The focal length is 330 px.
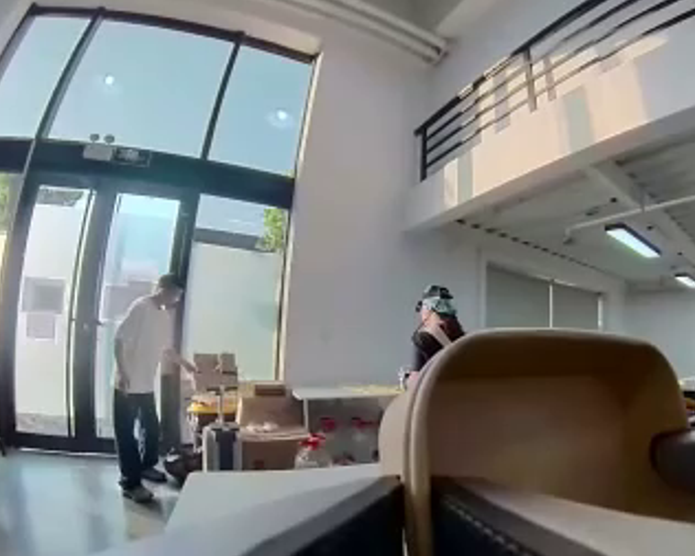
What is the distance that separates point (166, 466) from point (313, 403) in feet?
3.991

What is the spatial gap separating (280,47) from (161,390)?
12.339ft

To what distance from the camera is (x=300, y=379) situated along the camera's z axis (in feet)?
9.429

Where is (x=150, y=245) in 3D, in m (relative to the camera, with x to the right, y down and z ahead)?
(-1.765, -0.316, 2.864)

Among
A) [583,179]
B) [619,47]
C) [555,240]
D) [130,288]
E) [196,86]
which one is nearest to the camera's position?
[619,47]

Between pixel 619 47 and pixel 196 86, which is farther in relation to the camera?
pixel 196 86

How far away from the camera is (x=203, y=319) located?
9.644 ft

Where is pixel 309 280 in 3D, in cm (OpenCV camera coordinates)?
(-35.1, 1.8, 305.2)

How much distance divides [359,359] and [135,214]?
2.455 metres

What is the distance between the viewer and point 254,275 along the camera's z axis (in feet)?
10.351

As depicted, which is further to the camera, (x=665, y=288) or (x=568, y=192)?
(x=665, y=288)

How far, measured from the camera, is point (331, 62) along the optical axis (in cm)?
347.5

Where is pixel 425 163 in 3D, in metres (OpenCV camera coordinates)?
(0.821, -1.266, 3.493)

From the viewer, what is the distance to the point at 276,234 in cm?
328.1

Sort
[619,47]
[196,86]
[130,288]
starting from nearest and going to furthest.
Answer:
1. [619,47]
2. [130,288]
3. [196,86]

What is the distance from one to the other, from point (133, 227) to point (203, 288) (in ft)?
2.785

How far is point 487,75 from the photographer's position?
2.622 metres

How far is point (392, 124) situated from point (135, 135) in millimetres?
2617

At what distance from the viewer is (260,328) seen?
10.138 feet

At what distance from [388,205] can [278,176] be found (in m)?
1.137

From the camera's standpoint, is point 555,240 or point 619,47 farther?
point 555,240

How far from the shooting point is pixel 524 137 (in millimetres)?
1996

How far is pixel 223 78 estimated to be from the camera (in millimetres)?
3252
